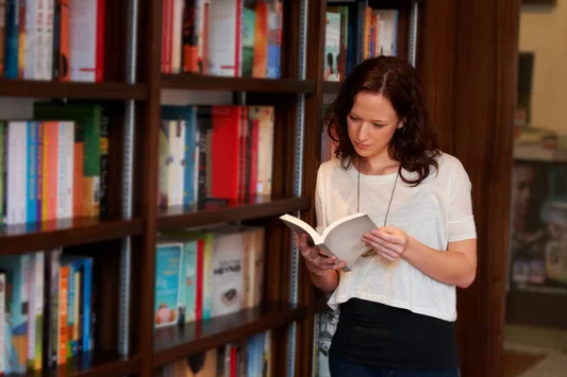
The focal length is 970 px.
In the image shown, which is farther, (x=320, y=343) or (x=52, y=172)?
(x=320, y=343)

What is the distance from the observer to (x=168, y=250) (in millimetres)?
2736

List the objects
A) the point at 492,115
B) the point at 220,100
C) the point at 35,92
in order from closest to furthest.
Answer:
the point at 35,92, the point at 220,100, the point at 492,115

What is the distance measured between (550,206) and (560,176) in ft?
0.40

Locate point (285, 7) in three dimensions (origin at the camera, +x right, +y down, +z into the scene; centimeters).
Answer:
(1, -59, 313)

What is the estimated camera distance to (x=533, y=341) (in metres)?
3.84

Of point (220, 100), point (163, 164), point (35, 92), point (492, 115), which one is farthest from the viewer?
point (492, 115)

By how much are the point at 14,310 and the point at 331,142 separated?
1217 millimetres

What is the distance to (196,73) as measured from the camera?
8.78 ft

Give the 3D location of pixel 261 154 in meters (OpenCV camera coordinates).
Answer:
(-0.07, -0.11, 3.05)

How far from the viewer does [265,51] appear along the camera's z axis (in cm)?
299

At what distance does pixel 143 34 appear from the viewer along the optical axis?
2.43m

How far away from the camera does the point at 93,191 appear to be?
8.01 feet

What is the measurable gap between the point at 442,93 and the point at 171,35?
1.57 meters

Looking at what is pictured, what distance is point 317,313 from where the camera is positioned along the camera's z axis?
3.35 metres

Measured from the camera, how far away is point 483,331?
3.89 meters

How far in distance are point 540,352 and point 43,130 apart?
7.68 feet

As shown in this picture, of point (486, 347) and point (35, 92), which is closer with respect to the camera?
point (35, 92)

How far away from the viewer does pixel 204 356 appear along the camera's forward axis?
2.89 meters

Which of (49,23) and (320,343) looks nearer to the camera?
(49,23)

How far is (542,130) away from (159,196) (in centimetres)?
175

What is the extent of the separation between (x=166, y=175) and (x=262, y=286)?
0.65 metres

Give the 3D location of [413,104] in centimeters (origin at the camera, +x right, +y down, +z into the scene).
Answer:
(33, -22, 249)
